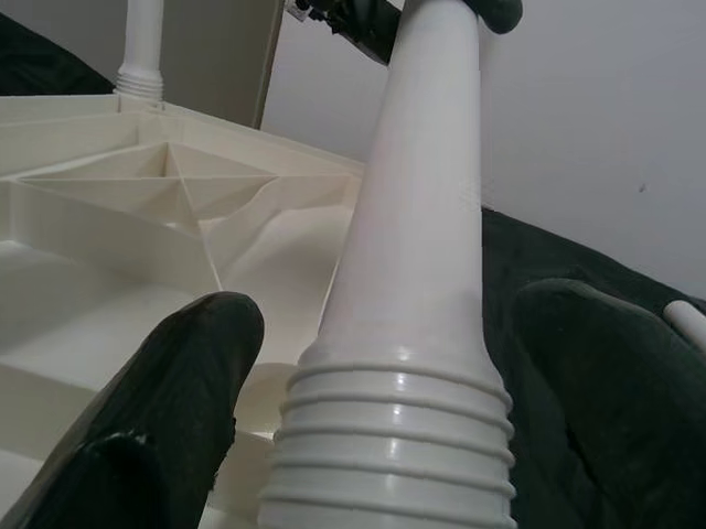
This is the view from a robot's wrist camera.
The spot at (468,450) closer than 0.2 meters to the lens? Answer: Yes.
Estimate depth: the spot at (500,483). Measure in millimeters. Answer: 76 millimeters.
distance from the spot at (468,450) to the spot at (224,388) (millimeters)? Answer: 42 millimeters.
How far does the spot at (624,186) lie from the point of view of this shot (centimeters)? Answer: 51 centimeters.
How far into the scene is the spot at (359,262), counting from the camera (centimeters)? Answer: 11 centimeters.
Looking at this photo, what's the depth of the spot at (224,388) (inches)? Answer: 3 inches.
